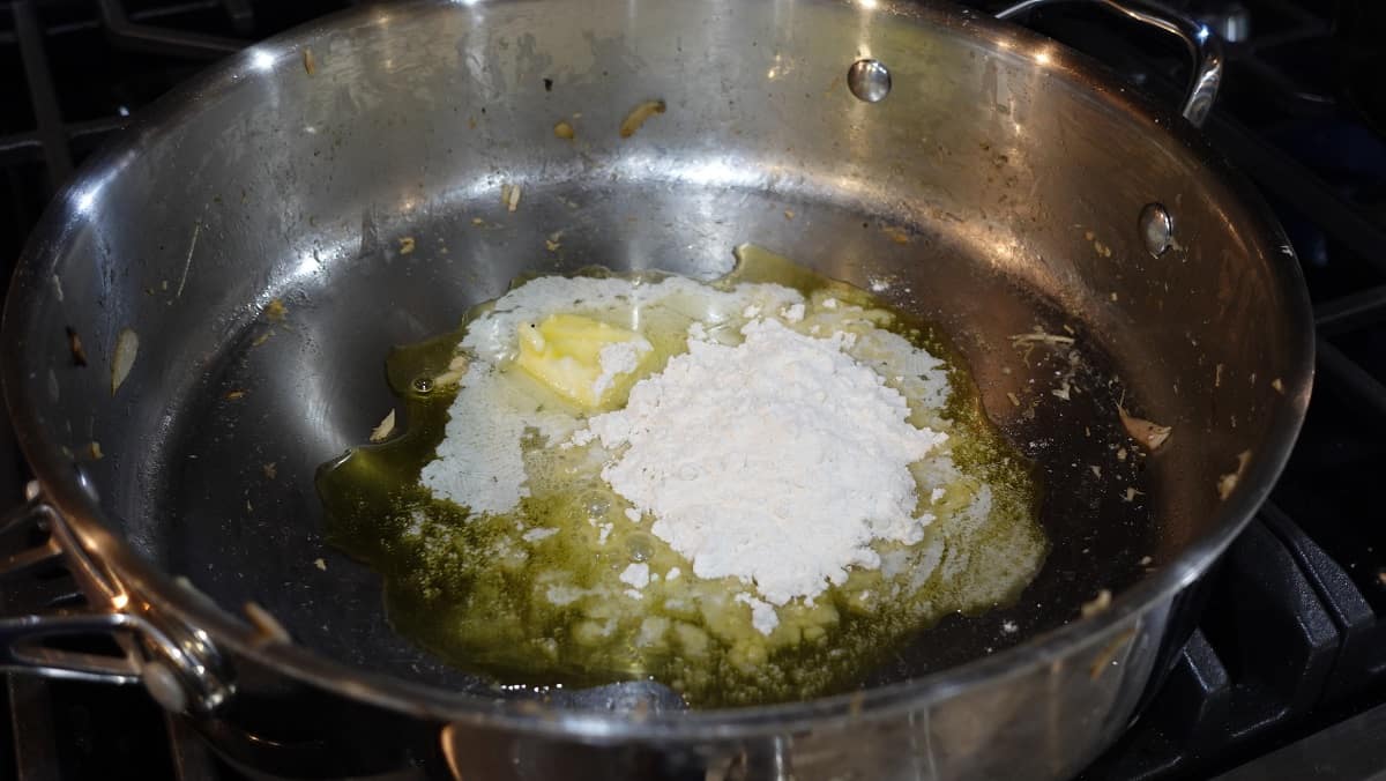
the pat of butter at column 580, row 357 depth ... 0.46 meters.
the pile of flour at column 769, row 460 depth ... 0.43 meters.
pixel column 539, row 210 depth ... 0.52 meters.
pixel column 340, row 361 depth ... 0.47 meters.
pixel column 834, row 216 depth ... 0.52 meters.
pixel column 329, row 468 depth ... 0.44 meters.
